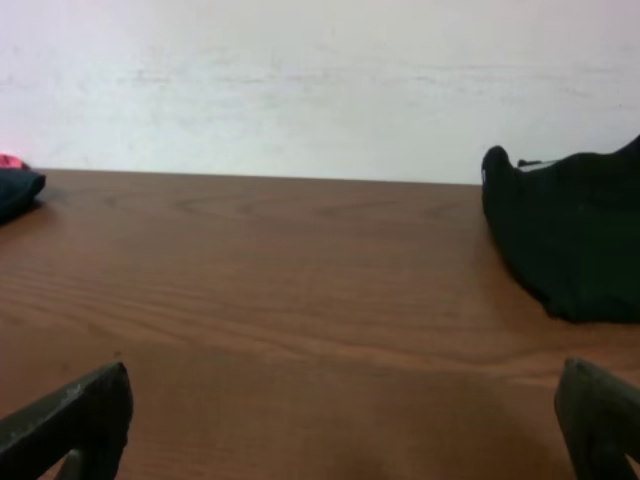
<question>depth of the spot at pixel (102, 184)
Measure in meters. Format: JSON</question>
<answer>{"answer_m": 0.665}</answer>
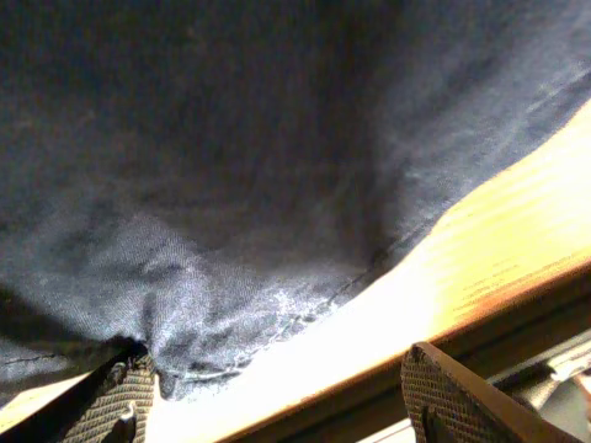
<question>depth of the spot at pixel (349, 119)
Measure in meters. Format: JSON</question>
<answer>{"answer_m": 0.072}</answer>
